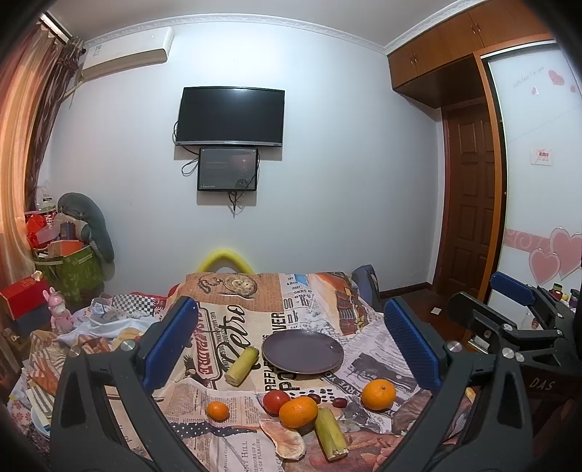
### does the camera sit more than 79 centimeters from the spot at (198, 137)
Yes.

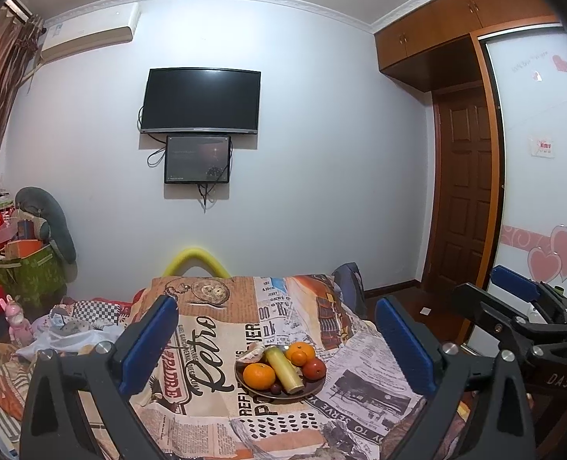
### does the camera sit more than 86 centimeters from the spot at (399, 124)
Yes.

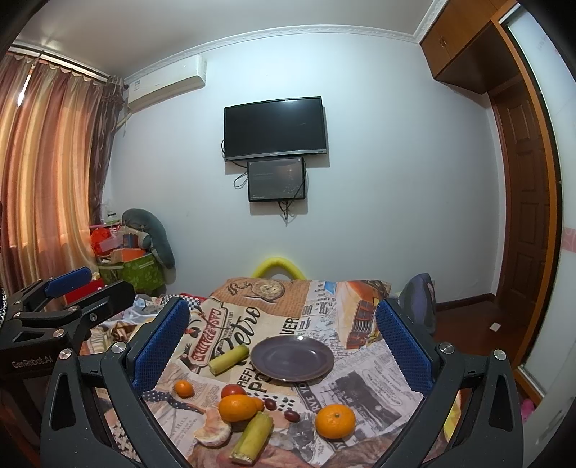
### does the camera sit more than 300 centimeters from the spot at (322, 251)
No.

